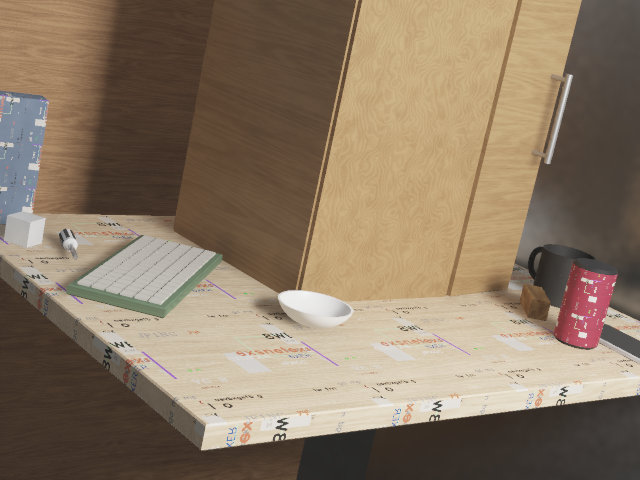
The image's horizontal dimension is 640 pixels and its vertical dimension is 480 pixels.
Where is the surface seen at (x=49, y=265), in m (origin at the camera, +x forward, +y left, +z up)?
(1.597, 0.364, -0.034)

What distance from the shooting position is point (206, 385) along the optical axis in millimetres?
1305

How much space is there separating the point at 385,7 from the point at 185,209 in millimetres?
489

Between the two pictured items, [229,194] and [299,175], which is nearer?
[299,175]

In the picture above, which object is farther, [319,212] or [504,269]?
[504,269]

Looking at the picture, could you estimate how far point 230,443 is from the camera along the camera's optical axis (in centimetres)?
123.3

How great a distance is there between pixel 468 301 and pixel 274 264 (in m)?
0.341

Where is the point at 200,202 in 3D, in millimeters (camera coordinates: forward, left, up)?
(1836, 185, 58)

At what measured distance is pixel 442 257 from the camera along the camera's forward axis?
1817 mm

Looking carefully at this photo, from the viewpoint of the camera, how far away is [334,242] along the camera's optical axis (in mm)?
1665

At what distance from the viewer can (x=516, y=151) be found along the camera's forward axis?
1.851 meters

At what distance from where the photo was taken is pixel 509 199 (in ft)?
6.169

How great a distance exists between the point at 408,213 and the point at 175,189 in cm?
64.1

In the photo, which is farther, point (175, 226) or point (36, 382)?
point (36, 382)

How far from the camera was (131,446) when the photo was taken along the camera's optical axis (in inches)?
93.25

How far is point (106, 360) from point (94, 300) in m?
0.148

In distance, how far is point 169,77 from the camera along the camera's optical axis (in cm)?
214.9
